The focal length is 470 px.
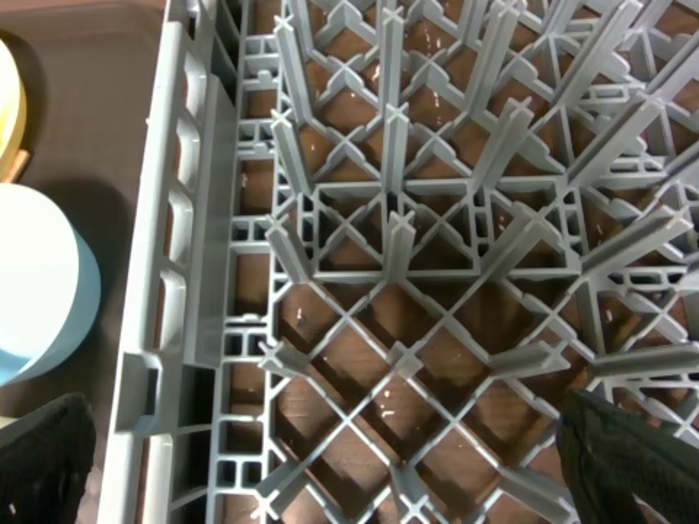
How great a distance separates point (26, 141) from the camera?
32.2 cm

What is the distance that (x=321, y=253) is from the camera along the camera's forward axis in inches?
10.79

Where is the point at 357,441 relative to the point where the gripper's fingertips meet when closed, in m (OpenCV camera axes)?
(0.011, 0.064, 0.164)

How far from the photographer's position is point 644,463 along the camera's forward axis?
74 millimetres

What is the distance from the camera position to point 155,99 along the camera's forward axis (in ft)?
0.691

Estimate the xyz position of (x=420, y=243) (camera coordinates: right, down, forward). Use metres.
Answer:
(0.040, -0.011, 0.275)

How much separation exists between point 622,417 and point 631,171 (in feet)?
0.793

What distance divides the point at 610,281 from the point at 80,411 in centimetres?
26.1

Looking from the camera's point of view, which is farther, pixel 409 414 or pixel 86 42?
pixel 86 42

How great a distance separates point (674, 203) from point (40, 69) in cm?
43.6

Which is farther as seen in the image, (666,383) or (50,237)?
(50,237)

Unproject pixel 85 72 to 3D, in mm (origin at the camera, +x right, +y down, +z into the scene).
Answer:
(-197, -142, 336)

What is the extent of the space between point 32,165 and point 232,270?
175mm

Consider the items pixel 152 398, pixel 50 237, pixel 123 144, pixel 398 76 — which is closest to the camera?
pixel 152 398

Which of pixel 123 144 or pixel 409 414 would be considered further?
pixel 123 144

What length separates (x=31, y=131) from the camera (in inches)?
12.77

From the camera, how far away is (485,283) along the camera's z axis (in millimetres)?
274

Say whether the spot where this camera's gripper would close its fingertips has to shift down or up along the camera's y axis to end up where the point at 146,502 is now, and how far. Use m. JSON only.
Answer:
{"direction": "down", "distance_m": 0.067}

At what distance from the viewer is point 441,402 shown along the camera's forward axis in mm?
263

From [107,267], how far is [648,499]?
299mm

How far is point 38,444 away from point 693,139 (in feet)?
1.130

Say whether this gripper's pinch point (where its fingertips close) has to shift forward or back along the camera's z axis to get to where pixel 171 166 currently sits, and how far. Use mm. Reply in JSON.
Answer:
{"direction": "forward", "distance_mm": 114}

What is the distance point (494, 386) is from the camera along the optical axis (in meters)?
0.262

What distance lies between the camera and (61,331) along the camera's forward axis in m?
0.233

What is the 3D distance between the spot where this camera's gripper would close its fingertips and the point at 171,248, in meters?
0.156

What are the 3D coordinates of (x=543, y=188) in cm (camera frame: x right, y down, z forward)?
(11.3, -4.3, 28.4)

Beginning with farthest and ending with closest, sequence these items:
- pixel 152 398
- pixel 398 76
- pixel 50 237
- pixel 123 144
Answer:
1. pixel 123 144
2. pixel 50 237
3. pixel 398 76
4. pixel 152 398
